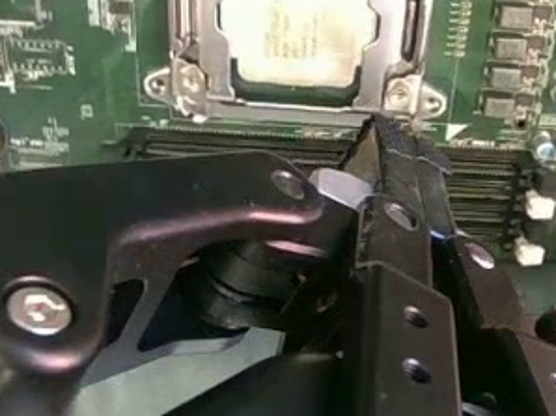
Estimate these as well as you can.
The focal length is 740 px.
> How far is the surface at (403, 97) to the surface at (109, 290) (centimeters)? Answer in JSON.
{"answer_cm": 18.2}
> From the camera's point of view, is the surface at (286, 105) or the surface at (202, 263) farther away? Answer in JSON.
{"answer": "surface at (286, 105)"}
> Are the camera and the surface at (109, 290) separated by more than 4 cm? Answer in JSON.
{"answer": true}
